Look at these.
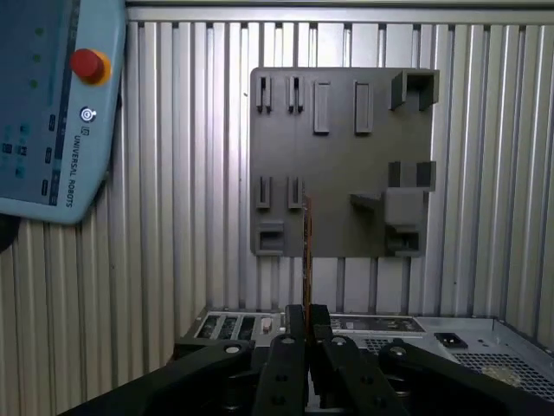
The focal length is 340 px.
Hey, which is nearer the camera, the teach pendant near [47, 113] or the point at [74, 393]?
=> The teach pendant near [47, 113]
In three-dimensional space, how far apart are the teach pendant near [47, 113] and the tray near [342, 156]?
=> 0.327 m
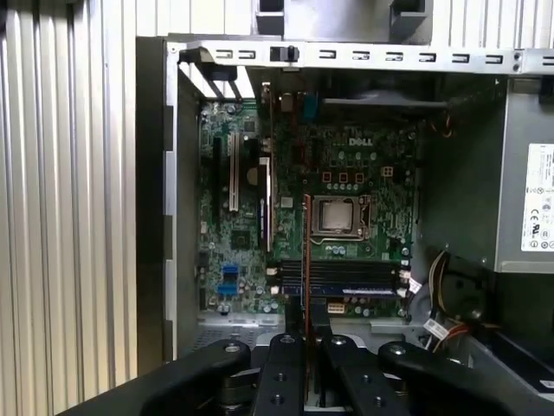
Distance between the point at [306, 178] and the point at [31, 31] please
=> 0.361 m
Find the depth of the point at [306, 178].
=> 0.390 m
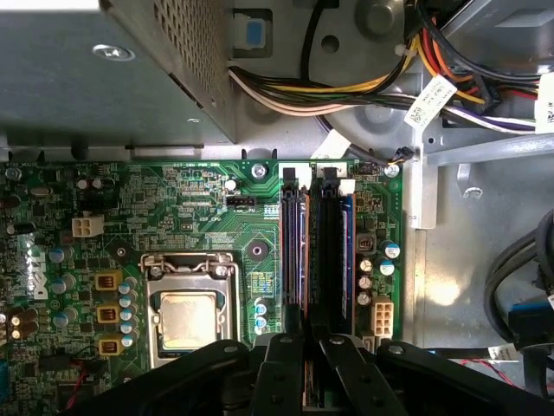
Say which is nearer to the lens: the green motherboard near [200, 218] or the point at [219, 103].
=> The point at [219, 103]
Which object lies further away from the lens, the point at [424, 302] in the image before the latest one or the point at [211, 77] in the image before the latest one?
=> The point at [424, 302] in the image before the latest one
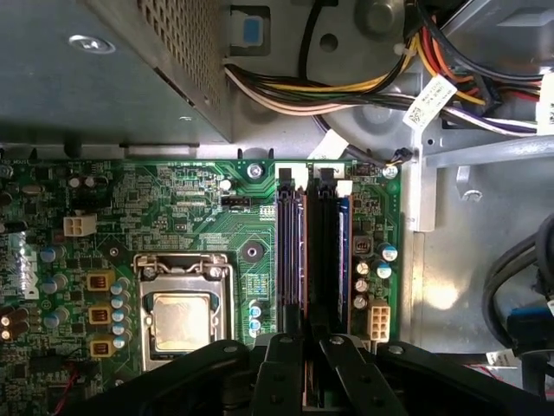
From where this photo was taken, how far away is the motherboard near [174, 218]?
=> 0.183 m
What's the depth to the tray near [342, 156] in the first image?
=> 0.389 m
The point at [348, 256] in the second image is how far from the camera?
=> 0.396 m
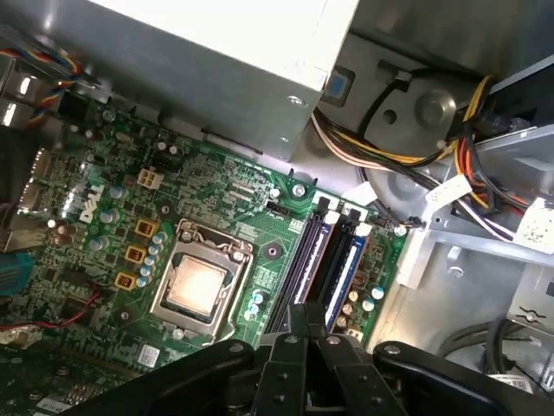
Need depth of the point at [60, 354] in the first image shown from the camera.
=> 0.423 m
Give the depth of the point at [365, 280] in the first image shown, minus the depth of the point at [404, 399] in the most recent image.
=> 0.301 m
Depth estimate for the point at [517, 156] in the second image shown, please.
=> 0.244 m
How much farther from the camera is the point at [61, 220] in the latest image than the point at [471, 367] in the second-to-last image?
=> 0.030 m
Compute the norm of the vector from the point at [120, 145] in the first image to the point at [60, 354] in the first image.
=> 0.272 m
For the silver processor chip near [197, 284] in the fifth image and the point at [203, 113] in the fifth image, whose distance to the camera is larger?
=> The silver processor chip near [197, 284] in the fifth image
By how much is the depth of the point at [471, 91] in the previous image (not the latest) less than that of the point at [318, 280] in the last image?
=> 0.050 m
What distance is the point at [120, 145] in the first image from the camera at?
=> 0.398 m
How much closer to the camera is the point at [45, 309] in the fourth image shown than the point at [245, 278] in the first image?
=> 0.224 m
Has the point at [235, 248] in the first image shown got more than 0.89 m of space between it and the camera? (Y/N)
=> N
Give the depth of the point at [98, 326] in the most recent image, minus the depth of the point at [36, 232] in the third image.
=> 0.038 m
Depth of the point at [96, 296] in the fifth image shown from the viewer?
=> 0.212 m
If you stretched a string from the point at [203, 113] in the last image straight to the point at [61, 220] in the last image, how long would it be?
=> 0.125 m
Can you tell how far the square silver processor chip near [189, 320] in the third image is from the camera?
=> 0.187 m
